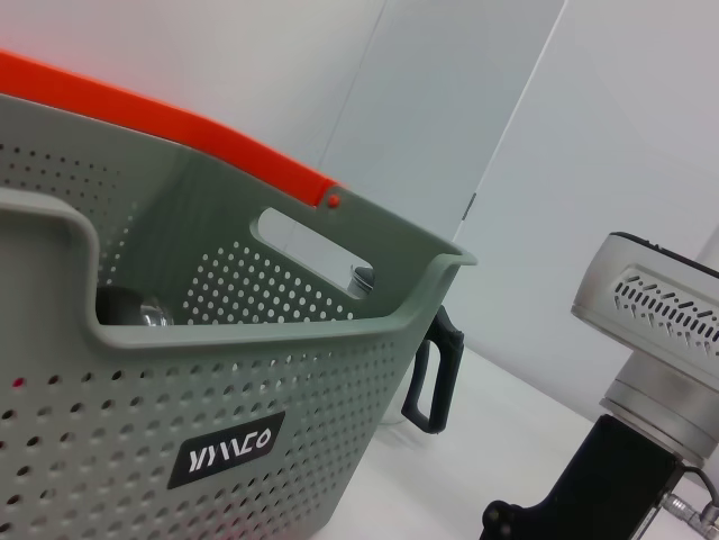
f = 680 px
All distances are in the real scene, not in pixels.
| Euclidean distance the spot at x=315, y=53 to the spot at x=407, y=133 | 0.202 metres |
| camera-to-spot at x=429, y=83 distance | 0.759 metres |
| the spot at x=315, y=53 depth estimate | 0.594 metres |
| the spot at x=407, y=133 range from camera | 0.770 metres |
| distance camera to the spot at x=715, y=171 | 0.862 metres |
| camera-to-spot at x=445, y=128 distance | 0.834 metres |
